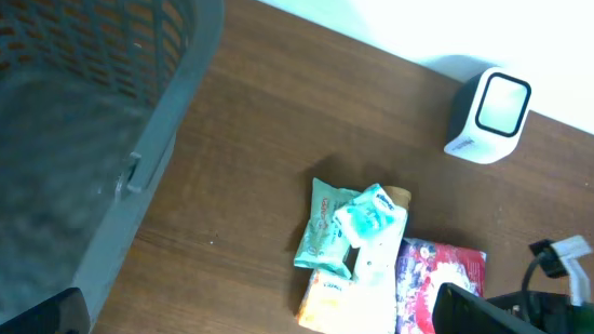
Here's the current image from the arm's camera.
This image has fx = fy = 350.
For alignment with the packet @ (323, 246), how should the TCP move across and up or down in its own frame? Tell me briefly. It's 79mm right and 208mm down in the gripper's frame.
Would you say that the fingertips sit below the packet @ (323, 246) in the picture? Yes.
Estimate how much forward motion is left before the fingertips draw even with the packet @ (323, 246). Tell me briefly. Still 306mm.
